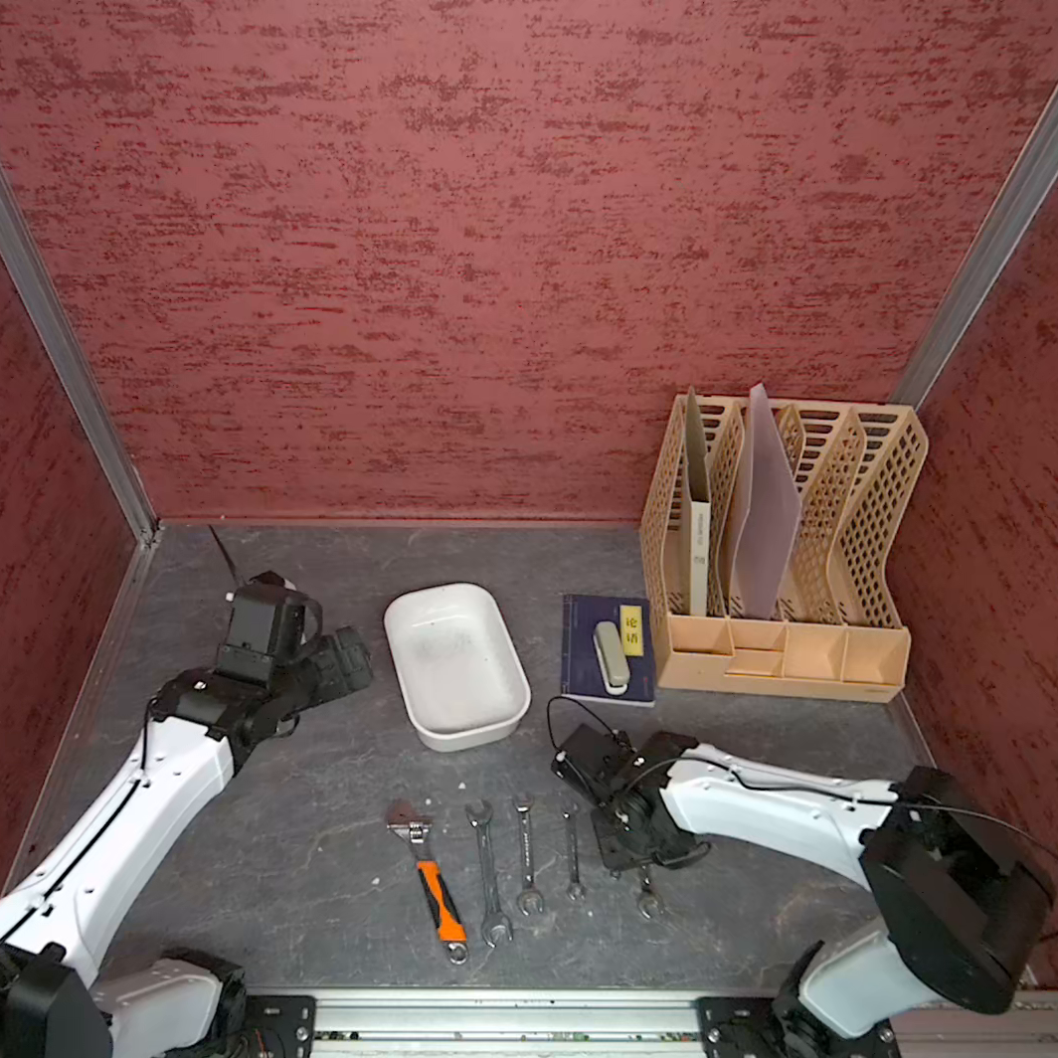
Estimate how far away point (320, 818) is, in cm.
90.7
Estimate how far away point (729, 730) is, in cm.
99.0
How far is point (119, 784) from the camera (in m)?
0.50
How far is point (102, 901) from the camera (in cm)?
43.8
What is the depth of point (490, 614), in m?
1.04
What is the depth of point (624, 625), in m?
1.09
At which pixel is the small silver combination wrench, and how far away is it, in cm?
(576, 885), 86.0 cm
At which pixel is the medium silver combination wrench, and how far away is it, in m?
(530, 901), 0.842 m
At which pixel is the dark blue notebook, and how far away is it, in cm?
(581, 675), 103.5 cm
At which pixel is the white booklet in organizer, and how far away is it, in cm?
(702, 511), 85.8 cm
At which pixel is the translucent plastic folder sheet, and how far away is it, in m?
(766, 537), 0.975 m
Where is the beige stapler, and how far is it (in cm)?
(607, 643), 103.5 cm
